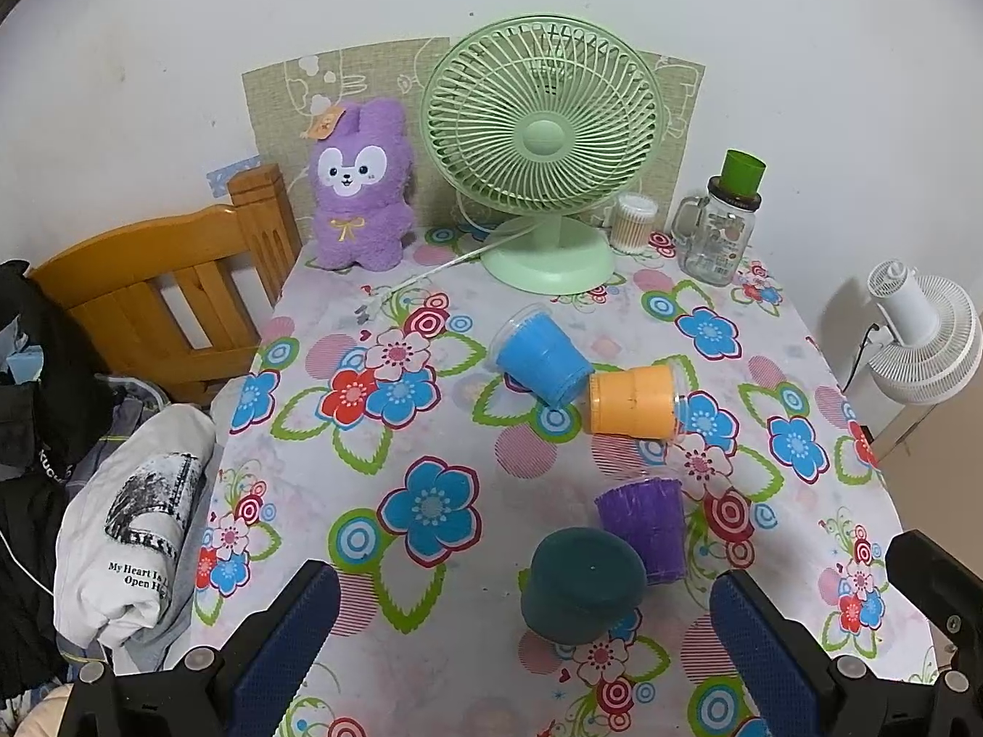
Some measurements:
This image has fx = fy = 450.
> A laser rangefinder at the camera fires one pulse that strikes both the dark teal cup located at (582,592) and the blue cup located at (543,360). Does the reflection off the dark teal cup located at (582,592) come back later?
No
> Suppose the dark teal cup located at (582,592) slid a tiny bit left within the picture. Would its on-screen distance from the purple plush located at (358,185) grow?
No
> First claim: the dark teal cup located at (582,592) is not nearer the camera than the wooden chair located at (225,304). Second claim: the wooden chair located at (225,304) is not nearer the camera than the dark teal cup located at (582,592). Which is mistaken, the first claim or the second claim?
The first claim
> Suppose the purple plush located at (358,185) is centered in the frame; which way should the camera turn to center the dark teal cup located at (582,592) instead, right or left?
Right
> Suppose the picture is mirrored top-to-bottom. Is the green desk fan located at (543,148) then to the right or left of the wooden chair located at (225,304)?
Right
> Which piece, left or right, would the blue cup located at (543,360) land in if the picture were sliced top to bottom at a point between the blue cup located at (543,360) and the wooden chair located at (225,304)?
Right
